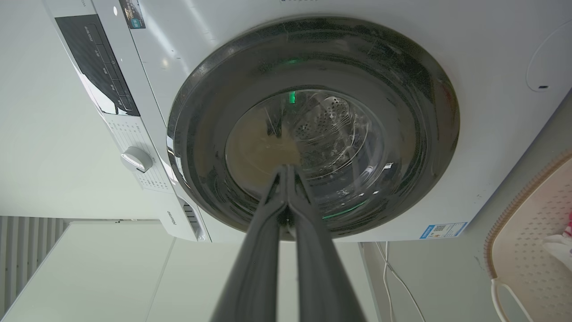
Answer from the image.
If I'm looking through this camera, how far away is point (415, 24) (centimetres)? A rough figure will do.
29 centimetres
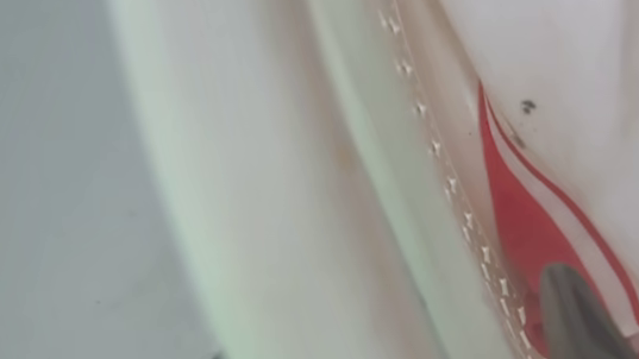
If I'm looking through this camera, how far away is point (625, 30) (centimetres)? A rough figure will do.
16 centimetres
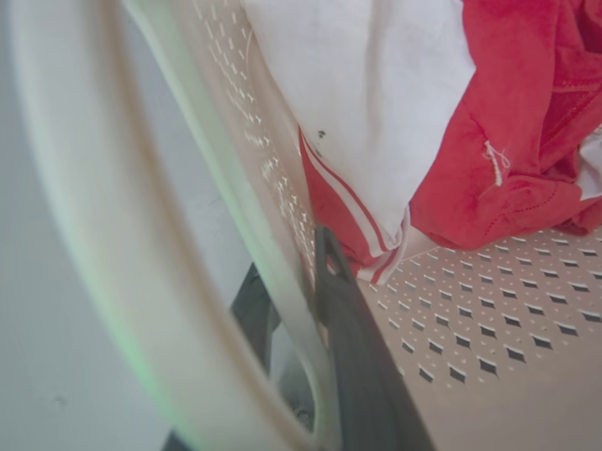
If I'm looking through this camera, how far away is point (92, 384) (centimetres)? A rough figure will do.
41 centimetres
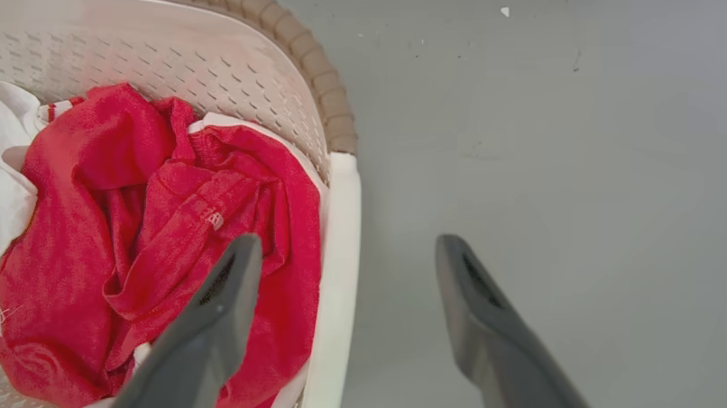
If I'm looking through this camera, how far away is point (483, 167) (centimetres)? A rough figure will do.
31 centimetres
